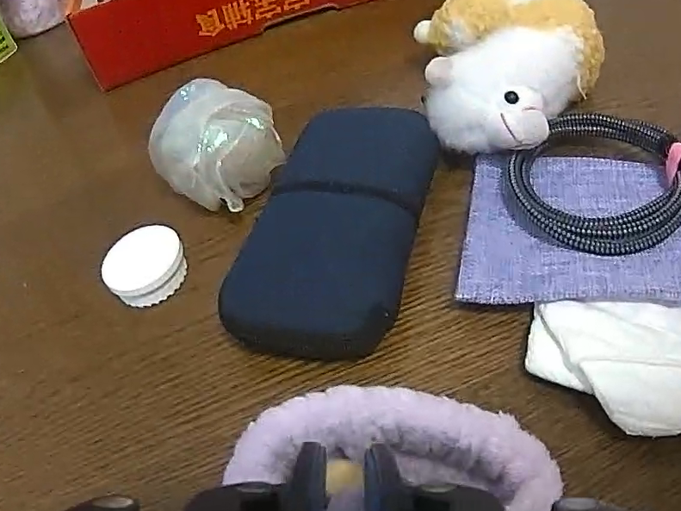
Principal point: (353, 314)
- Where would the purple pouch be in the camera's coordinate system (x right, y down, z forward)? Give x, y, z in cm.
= (11.5, -1.6, 24.7)
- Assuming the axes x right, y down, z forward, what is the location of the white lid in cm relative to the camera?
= (-9.6, -1.7, 29.6)
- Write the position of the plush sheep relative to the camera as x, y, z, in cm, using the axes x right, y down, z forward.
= (7.7, -9.8, 27.9)
